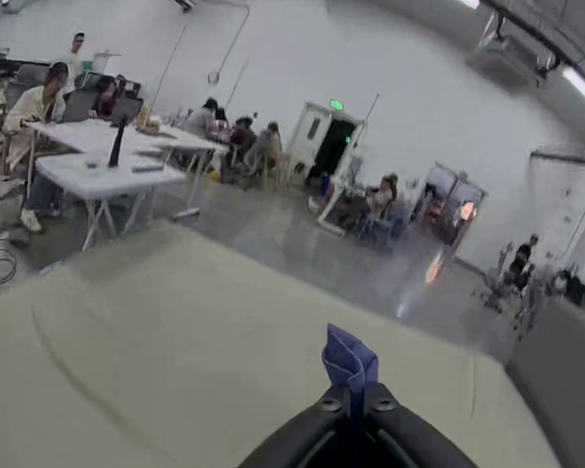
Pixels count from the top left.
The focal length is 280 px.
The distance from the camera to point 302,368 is 77 cm.
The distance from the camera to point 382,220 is 438 cm.
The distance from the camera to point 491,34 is 237 cm.
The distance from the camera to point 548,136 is 510 cm.
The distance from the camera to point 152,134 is 205 cm.
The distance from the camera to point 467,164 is 596 cm.
